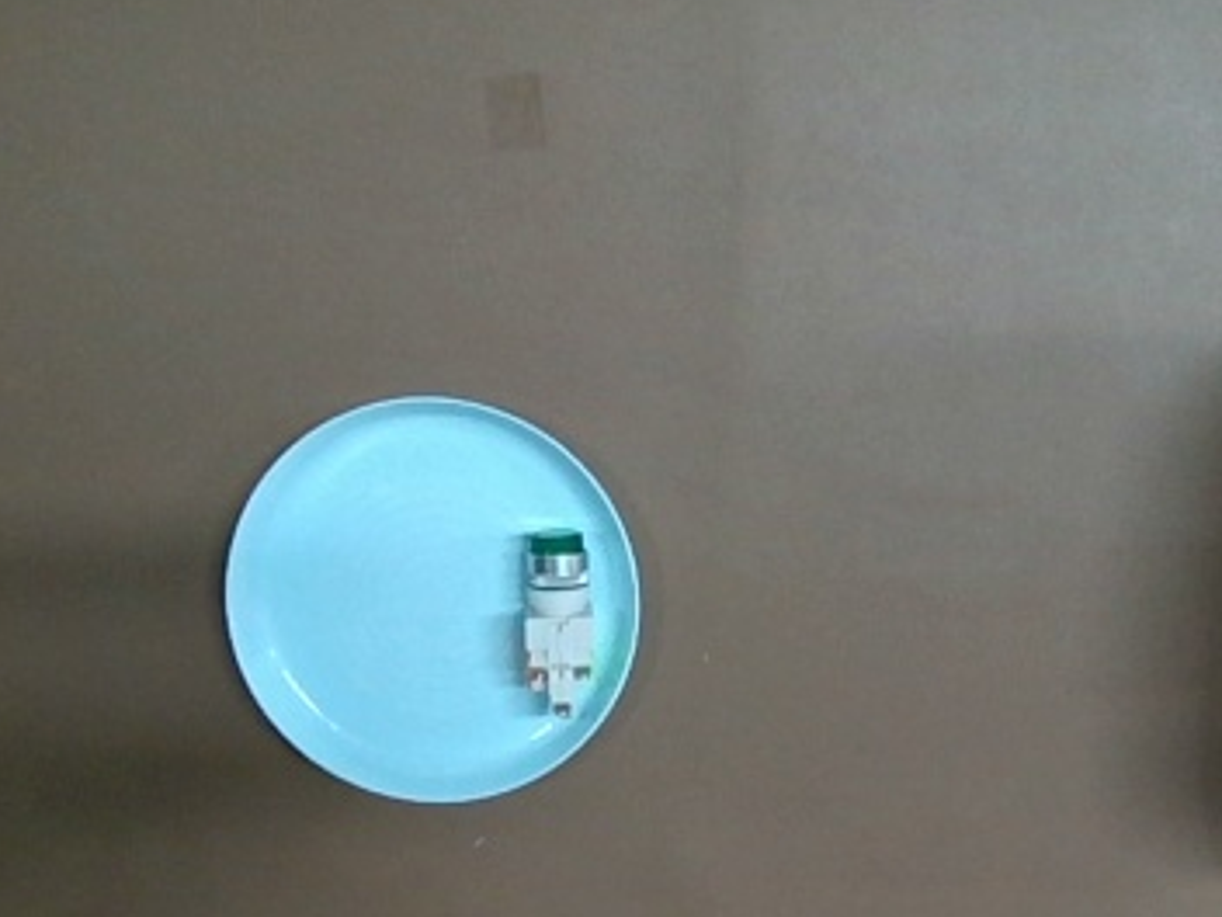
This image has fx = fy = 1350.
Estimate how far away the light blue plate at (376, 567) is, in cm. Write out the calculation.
Real size ~ 18.4 cm
Edges: (227, 599), (637, 599)
Size in the image = 637 - 227 = 410 px
Depth = focal length * real size / size in the image = 1350 * 18.4 / 410 = 60.6 cm
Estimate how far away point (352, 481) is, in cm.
60.0
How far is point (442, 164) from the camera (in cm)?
57.2
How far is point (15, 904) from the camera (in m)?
0.650
